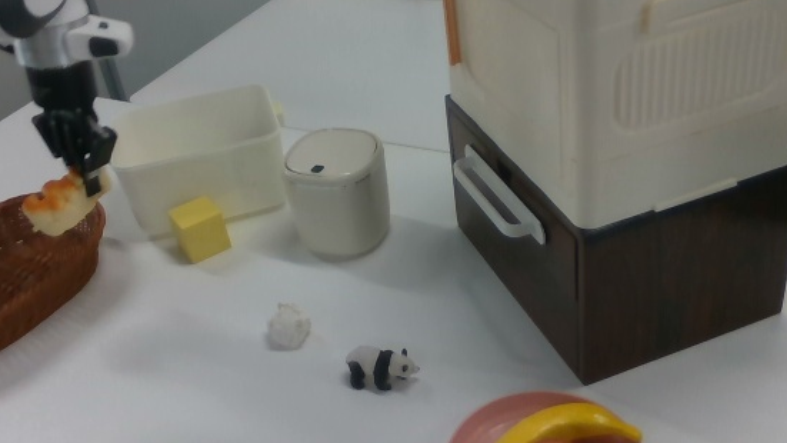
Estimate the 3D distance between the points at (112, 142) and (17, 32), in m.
0.198
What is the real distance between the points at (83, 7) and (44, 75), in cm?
9.0
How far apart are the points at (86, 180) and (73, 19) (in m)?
0.210
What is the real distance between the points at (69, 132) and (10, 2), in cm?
21.6
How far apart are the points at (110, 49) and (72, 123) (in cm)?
11.1
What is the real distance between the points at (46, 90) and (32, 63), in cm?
3.6
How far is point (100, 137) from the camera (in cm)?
103.2
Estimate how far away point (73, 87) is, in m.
1.016
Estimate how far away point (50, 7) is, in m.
0.913
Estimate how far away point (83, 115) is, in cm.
103.5
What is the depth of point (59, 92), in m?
1.011
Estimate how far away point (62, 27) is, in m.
0.976
